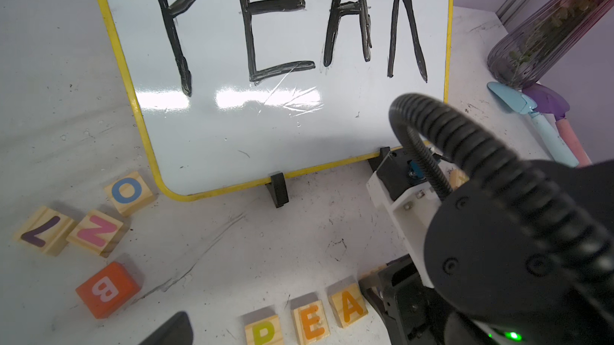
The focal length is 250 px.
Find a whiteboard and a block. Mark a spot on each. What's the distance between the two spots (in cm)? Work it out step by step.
Whiteboard: at (299, 118), depth ≈ 26.6 cm
Block: at (111, 287), depth ≈ 20.5 cm
Gap in the image plane ≈ 20.5 cm
Depth gap = 26.6 - 20.5 = 6.1 cm
Distance = √(gap in the image plane² + depth gap²) = √(20.5² + 6.1²) = 21.4 cm
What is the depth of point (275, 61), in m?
0.24
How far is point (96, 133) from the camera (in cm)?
26.2
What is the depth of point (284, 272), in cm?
26.0
